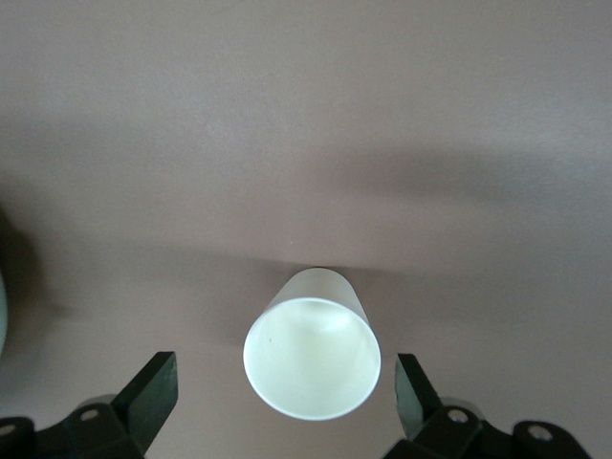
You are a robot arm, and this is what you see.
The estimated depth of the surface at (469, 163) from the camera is 25.4 cm.
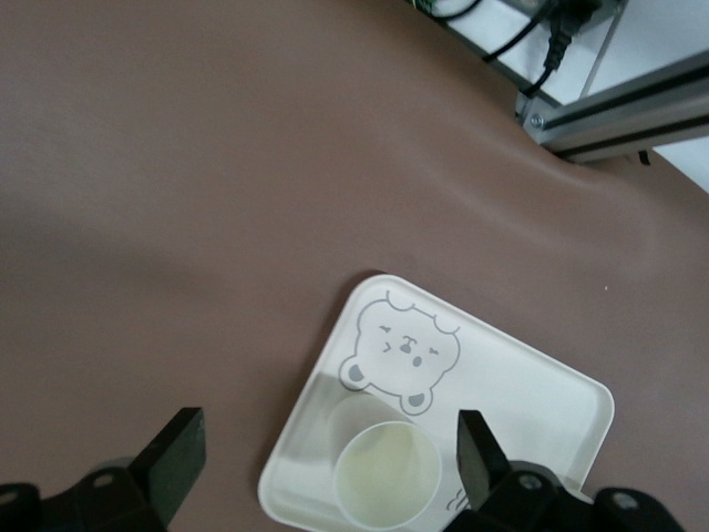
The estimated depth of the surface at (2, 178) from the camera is 28.5 cm.
